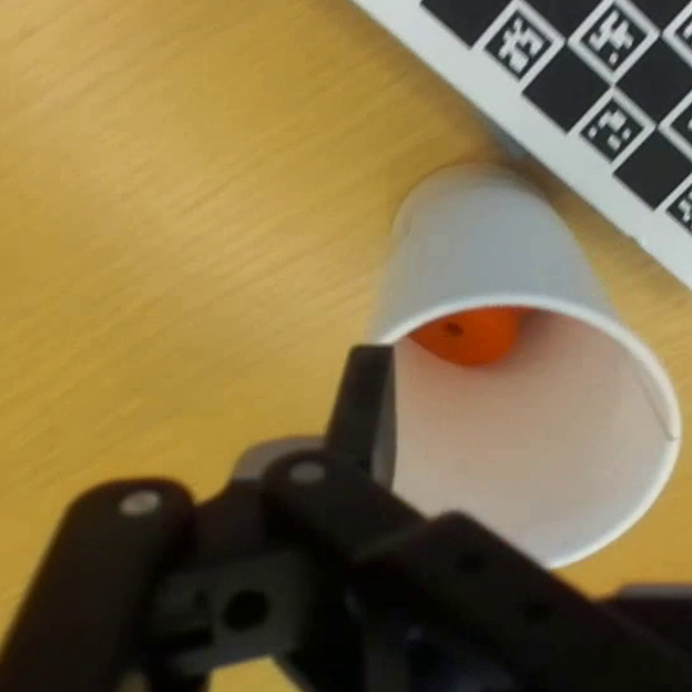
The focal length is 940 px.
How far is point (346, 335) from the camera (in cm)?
34.3
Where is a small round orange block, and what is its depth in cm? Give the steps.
Location: (470, 337)
Edges: (419, 346), (519, 332)
Apparent span = sqrt((519 - 419)**2 + (346 - 332)**2) = 101 px
True span ~ 3.5 cm
Depth = focal length * true span / apparent span = 940 * 3.5 / 101 = 32.6 cm
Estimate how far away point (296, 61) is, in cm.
29.2
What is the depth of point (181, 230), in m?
0.319
